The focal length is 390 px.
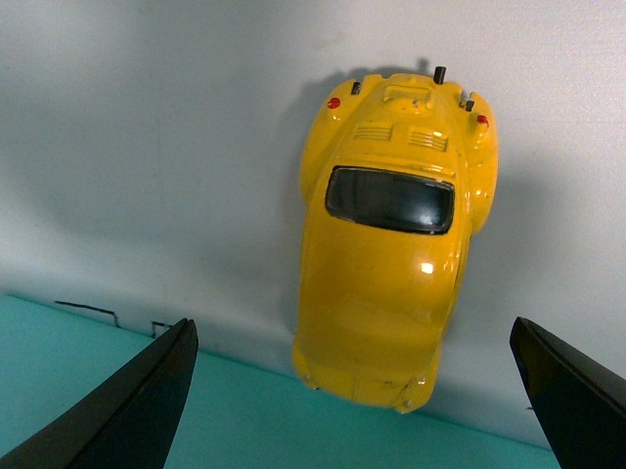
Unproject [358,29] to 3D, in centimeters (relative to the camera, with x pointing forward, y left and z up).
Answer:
(9.6, -1.1, 5.2)

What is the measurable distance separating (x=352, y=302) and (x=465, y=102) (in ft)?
0.165

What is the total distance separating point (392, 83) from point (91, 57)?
0.098 metres

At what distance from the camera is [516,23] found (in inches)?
3.40

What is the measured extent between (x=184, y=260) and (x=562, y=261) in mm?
124

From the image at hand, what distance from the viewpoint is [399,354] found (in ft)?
0.293

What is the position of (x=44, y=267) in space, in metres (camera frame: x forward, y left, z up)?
(0.169, 0.117, -0.012)

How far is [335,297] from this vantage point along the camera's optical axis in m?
0.086

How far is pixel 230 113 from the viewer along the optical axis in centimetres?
11.7

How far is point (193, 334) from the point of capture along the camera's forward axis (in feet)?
0.312

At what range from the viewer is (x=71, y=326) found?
0.161 metres

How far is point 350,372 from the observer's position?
98mm

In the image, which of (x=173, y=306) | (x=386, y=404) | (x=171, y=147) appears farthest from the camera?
(x=173, y=306)

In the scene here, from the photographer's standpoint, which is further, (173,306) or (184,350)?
(173,306)

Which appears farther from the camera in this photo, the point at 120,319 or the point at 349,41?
the point at 120,319

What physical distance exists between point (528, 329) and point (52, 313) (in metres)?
0.179

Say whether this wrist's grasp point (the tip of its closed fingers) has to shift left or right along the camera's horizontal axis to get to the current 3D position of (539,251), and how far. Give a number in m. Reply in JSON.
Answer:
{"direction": "right", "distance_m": 0.053}

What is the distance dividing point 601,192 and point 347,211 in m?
0.067

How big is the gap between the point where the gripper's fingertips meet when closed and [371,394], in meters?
0.020

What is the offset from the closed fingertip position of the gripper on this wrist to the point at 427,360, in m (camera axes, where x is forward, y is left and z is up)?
(-0.009, -0.018, -0.007)

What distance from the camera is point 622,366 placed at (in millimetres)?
116

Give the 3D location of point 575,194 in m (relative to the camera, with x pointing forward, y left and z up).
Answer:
(0.098, -0.067, 0.011)

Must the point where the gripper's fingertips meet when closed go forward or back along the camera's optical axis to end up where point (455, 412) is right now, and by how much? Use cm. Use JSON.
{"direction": "forward", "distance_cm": 3.4}

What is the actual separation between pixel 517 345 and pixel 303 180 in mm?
65

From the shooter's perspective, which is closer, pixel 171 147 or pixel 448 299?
pixel 448 299

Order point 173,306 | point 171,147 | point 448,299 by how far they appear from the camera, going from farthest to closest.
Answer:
1. point 173,306
2. point 171,147
3. point 448,299

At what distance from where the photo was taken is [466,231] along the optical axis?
8.0 centimetres
